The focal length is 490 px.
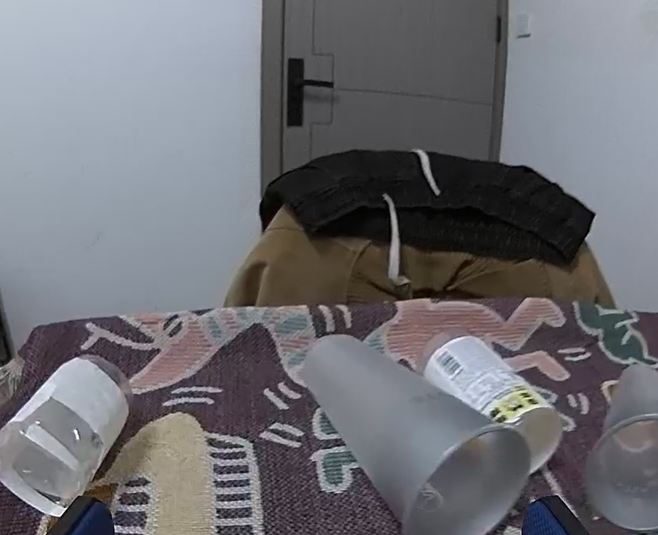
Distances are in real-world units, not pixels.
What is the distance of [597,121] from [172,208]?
135.6 centimetres

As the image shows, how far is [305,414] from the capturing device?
36.3 centimetres

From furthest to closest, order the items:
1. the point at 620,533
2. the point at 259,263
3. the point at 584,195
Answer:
the point at 584,195 > the point at 259,263 > the point at 620,533

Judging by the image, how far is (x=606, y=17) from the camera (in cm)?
109.8

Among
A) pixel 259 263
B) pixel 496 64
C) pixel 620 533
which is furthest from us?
pixel 496 64

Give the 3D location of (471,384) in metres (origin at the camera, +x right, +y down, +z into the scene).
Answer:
(0.097, 0.077, 0.316)

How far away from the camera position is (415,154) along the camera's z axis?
0.736 metres

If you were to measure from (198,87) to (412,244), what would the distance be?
43.81 inches

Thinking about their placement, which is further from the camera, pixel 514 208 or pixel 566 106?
pixel 566 106

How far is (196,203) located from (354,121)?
0.598 meters

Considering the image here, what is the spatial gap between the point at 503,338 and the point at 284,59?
1320 mm

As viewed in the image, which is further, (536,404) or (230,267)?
(230,267)

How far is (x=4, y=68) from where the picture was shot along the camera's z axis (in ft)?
4.241

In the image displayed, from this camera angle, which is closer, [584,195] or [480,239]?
[480,239]

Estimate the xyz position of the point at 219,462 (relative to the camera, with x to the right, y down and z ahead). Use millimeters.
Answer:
(-74, 130, 306)

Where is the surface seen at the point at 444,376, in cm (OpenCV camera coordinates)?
(8.4, 7.7, 34.2)

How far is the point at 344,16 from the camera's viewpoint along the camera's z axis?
4.921 feet

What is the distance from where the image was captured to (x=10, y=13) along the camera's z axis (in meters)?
1.236

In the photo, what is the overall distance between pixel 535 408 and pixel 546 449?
0.141ft

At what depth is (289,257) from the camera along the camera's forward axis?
640 mm

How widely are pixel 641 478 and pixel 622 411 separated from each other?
4.7cm

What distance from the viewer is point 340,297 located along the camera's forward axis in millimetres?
652

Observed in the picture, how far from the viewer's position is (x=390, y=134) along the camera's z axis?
1.665 m
